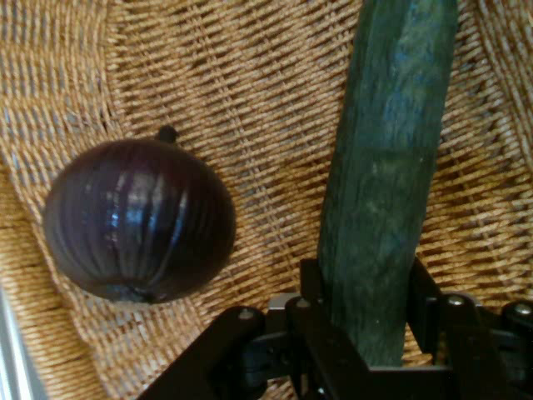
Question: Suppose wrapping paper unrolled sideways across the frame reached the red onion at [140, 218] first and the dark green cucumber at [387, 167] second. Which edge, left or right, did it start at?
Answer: left

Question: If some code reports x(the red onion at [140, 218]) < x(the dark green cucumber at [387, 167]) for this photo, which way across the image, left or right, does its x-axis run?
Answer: right

